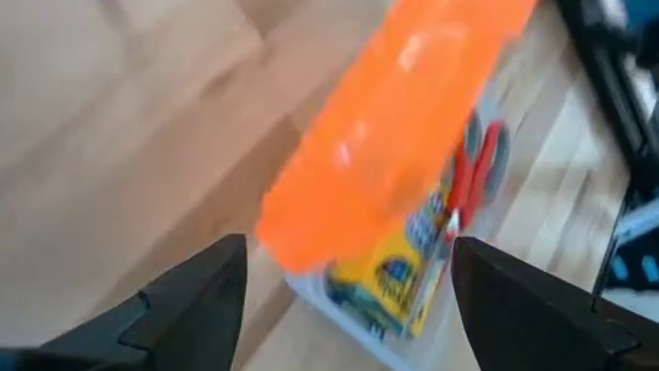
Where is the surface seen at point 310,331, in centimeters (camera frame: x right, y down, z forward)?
(-1.3, 9.2, 29.5)

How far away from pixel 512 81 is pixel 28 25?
0.421 metres

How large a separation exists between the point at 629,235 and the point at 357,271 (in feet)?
1.576

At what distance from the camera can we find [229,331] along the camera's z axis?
3.51 inches

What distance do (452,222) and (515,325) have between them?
0.292 meters

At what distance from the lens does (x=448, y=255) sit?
0.369 metres

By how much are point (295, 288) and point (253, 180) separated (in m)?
0.071

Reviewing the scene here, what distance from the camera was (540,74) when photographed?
0.513m

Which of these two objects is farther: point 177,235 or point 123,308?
point 177,235

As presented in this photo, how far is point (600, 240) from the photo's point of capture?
0.577 m

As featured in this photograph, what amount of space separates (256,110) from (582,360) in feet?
0.792

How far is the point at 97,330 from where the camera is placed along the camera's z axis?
62mm

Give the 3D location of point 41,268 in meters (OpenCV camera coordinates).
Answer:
(-0.130, 0.037, 0.205)

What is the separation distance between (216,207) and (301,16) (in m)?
0.142

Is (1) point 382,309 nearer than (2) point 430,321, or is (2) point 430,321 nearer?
(1) point 382,309

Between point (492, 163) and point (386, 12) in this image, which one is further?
point (492, 163)

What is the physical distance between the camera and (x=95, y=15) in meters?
0.227

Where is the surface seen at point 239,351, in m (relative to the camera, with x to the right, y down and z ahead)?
(-0.051, 0.094, 0.263)

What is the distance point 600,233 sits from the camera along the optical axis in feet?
1.899

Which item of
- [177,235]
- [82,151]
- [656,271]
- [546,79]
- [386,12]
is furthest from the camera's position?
[656,271]

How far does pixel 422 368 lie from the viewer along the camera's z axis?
35.4 centimetres

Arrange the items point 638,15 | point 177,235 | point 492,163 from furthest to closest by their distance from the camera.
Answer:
point 492,163, point 638,15, point 177,235

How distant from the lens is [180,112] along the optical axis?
251 mm
